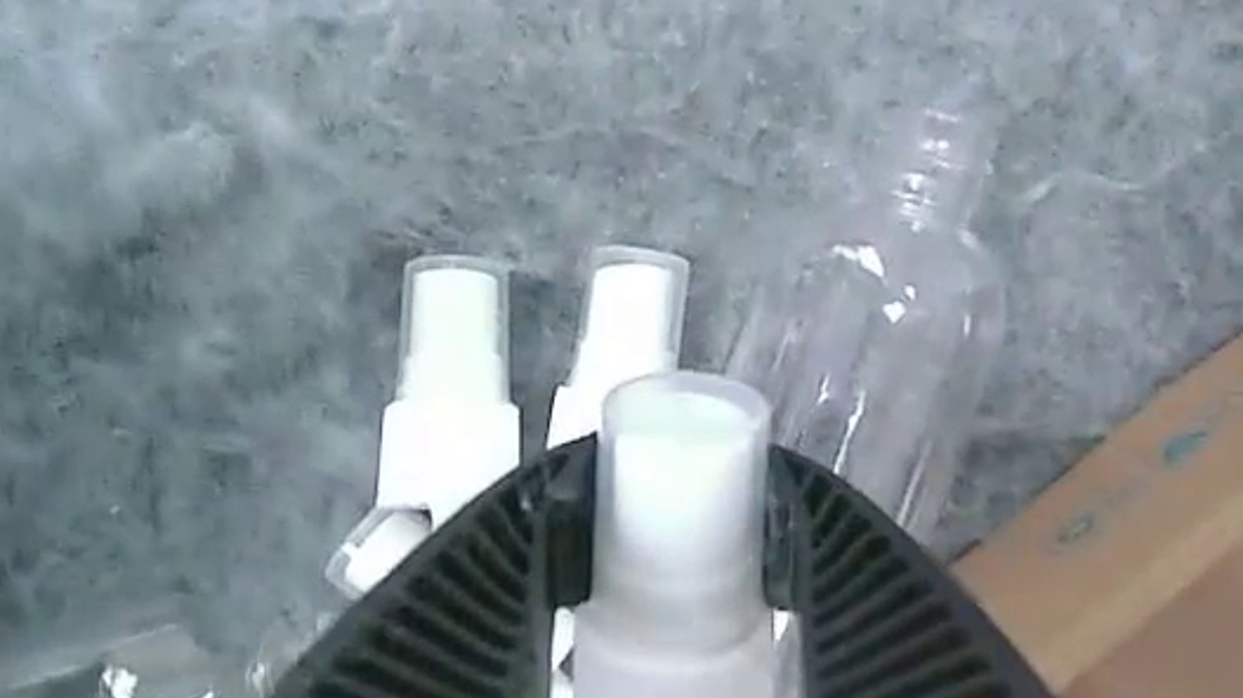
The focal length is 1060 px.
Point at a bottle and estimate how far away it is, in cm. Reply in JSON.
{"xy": [869, 347], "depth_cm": 20.4}
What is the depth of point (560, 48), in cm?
20.0
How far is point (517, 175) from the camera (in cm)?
19.8
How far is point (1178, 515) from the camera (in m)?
0.157
